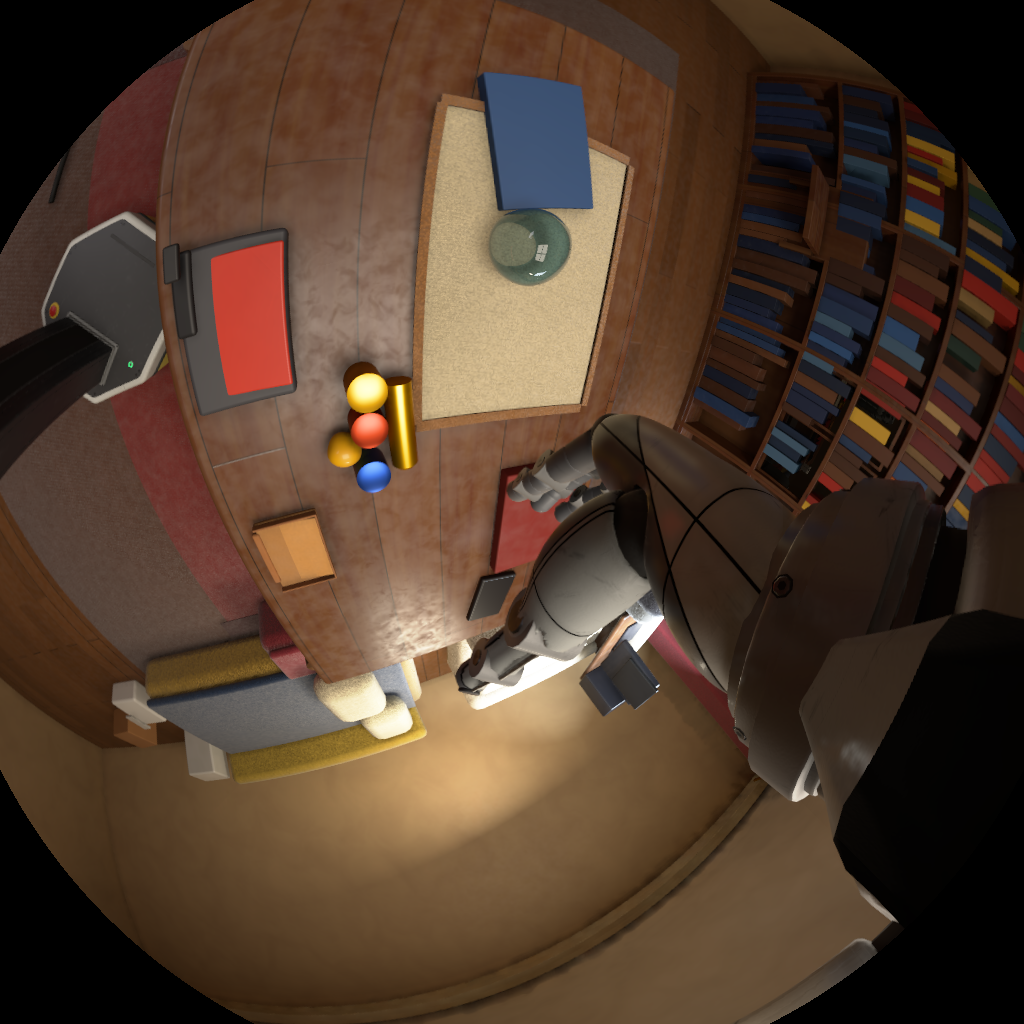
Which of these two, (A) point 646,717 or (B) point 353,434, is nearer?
(B) point 353,434

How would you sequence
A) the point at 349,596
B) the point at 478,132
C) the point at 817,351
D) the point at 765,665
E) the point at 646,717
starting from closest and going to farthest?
the point at 765,665 < the point at 478,132 < the point at 349,596 < the point at 817,351 < the point at 646,717

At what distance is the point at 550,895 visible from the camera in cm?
151.0

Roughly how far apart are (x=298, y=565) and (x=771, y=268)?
2705 mm

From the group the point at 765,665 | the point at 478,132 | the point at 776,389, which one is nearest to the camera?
the point at 765,665

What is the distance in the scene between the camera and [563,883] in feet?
5.257

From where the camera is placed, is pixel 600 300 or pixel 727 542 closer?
pixel 727 542

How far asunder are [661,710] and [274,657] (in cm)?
346.2

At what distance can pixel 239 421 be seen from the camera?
15.97 inches

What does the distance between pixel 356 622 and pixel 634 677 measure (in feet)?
7.218

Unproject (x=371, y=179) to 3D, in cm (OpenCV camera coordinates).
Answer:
(-19.1, -45.3, 28.6)

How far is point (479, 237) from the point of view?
1.349ft

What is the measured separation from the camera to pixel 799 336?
4.841ft

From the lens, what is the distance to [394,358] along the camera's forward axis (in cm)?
48.9

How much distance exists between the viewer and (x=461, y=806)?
6.952ft

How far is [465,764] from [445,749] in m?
0.224

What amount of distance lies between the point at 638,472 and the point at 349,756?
2951 millimetres

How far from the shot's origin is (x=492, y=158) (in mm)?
319

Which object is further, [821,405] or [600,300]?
[821,405]

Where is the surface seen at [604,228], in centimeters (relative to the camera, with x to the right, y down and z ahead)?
(17.3, -53.1, 47.8)

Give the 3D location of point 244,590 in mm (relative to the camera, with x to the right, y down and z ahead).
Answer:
(-1391, 408, 1388)

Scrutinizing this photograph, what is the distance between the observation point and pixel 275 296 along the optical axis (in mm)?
298

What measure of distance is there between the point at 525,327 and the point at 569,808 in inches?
131.34
